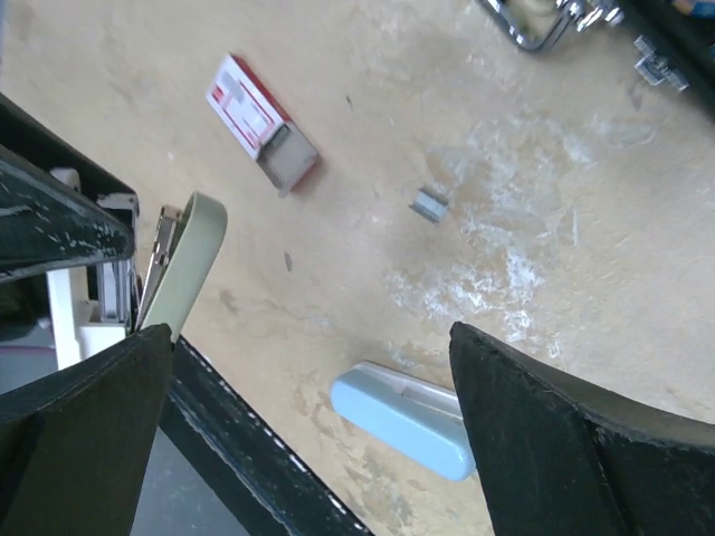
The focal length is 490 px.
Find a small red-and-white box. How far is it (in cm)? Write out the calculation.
Pixel: (245, 105)
Opposite edges: (219, 70), (301, 178)
Size in the image = √((301 - 219)² + (178 - 70)²) = 136 px
Actual size ≈ 10.2 cm
Distance from the camera = focal length × actual size / size in the image = 490 × 10.2 / 136 = 36.8 cm
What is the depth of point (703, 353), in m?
0.24
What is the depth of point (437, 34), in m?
0.28
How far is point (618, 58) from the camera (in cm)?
23.4
